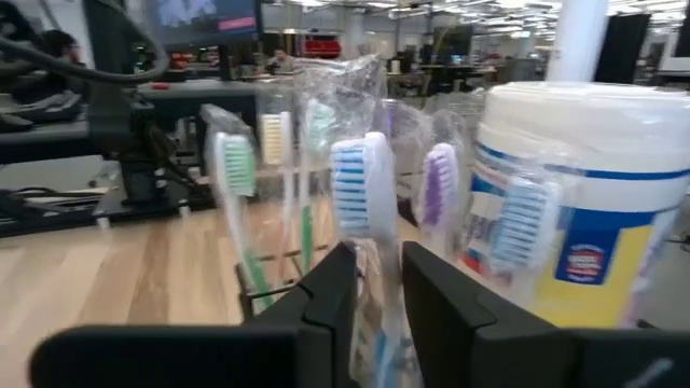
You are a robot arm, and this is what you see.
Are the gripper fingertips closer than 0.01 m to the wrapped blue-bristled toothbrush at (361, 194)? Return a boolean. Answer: False
